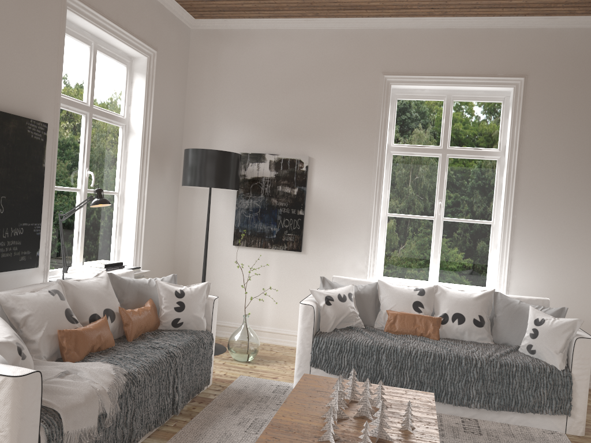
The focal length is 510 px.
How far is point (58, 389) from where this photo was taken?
221cm

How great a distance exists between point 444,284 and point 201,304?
2.37 m

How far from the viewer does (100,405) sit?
2270 mm

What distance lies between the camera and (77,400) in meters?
2.16

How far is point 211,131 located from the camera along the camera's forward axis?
16.6ft

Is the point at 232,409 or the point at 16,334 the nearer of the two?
the point at 16,334

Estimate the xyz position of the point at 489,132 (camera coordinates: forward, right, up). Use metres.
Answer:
(4.68, 1.77, 0.81)

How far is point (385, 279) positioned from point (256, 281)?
124 cm

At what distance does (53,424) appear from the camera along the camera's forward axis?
202 centimetres

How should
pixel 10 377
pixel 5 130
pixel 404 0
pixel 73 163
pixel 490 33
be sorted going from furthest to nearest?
pixel 490 33 > pixel 404 0 > pixel 73 163 > pixel 5 130 > pixel 10 377

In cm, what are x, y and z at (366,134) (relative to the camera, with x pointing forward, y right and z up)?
(472, 65, 80)

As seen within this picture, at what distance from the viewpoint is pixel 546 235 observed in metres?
4.38

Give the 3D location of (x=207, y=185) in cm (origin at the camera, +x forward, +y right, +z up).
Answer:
(429, -74, 30)

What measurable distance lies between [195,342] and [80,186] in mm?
1580

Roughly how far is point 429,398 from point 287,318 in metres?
2.18

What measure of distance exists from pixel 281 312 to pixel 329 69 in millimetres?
2344

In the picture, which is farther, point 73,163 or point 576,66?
point 576,66

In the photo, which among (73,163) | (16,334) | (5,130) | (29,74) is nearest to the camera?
(16,334)

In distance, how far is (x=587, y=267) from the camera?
14.2ft

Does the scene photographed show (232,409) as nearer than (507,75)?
Yes

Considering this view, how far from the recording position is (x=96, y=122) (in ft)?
13.4

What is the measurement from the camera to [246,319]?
171 inches

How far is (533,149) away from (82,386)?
154 inches
